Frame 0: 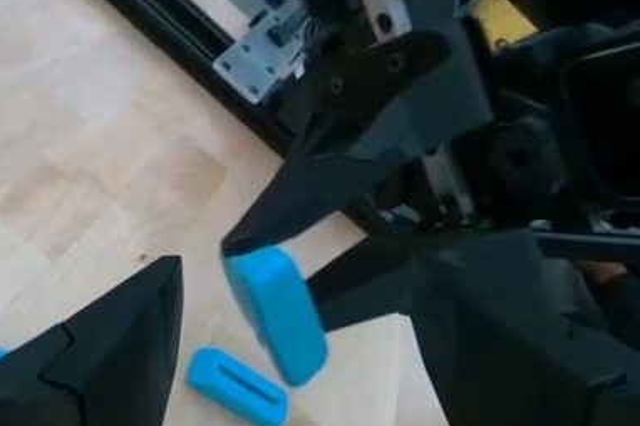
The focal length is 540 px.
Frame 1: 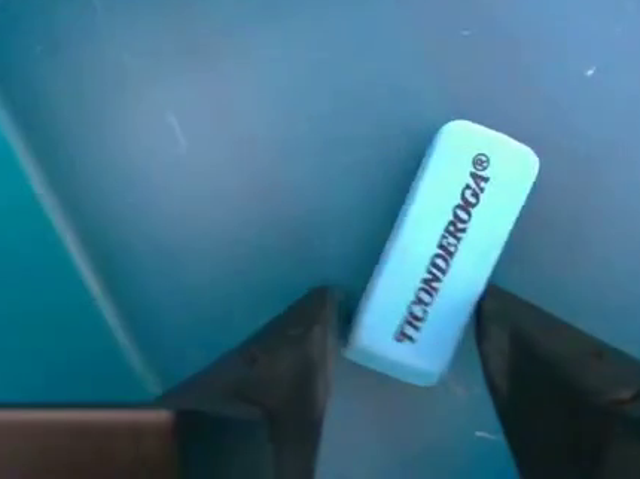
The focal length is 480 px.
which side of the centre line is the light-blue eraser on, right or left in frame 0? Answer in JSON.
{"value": "left"}

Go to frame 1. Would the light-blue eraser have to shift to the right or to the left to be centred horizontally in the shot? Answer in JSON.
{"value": "left"}

